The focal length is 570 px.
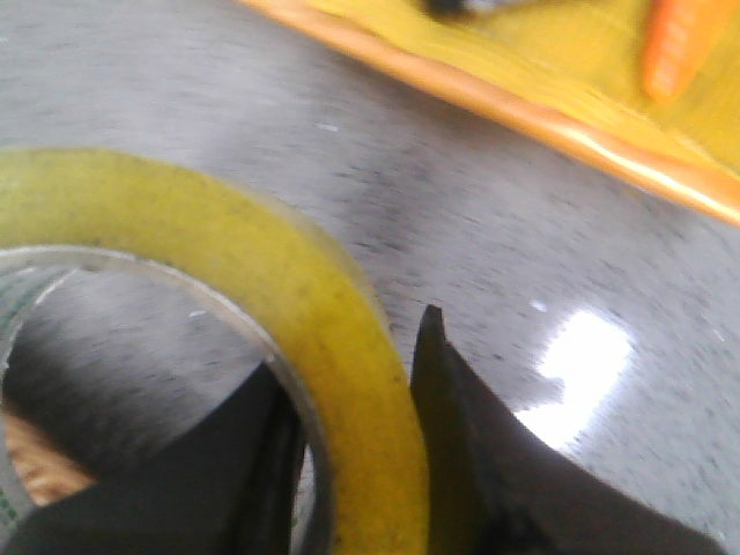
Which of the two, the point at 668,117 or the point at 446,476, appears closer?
the point at 446,476

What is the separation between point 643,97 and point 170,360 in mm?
226

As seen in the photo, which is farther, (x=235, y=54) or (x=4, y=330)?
(x=235, y=54)

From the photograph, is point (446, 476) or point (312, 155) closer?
point (446, 476)

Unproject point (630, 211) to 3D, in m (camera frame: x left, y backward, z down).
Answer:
(-0.105, -0.231, -0.017)

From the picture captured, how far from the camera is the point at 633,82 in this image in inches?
8.76

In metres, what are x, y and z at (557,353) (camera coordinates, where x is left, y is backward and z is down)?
(-0.076, -0.231, 0.041)

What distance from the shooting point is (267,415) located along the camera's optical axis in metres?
0.082

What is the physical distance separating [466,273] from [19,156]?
185 millimetres

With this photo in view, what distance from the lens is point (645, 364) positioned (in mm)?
225

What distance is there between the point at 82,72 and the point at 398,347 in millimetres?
203

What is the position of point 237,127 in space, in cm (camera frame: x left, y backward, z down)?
(6.2, -26.4, -5.8)

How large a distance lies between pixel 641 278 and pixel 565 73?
8.8cm

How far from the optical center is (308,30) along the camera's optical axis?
0.197m

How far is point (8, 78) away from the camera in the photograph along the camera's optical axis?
0.286 m

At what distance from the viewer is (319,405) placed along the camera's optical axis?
0.085 m

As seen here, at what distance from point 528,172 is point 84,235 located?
0.638ft

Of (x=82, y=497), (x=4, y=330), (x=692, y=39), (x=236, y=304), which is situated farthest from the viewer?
(x=692, y=39)

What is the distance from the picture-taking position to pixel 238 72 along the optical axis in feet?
0.872

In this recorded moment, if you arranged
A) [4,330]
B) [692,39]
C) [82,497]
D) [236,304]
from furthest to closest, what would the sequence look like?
[692,39] > [4,330] > [236,304] > [82,497]

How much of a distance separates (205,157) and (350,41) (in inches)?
4.12

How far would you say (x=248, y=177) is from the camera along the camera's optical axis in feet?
0.855

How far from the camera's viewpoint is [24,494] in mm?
156
